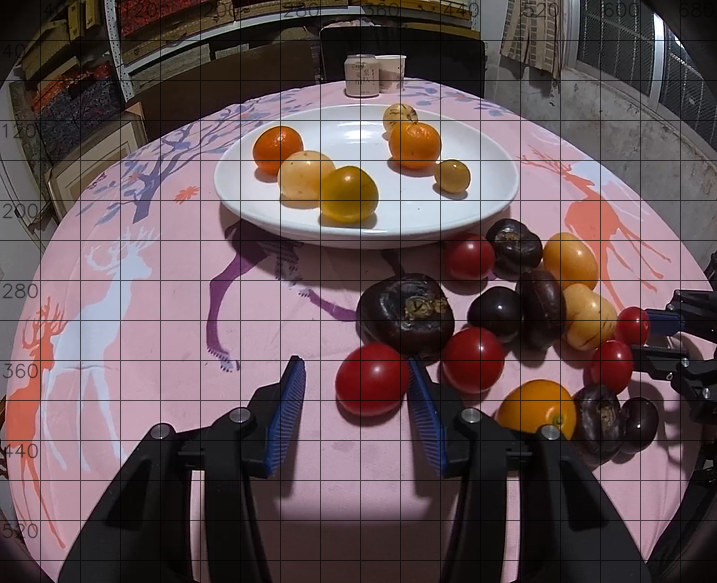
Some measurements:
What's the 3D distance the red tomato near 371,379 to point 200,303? approx. 119 mm
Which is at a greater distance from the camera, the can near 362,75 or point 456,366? the can near 362,75
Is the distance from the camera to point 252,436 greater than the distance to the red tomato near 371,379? no
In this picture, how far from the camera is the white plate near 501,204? approx. 144 mm
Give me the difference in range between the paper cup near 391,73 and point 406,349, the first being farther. approx. 296 mm
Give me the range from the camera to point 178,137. approx. 396 mm
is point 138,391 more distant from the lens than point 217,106 no
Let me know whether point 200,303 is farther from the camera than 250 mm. no
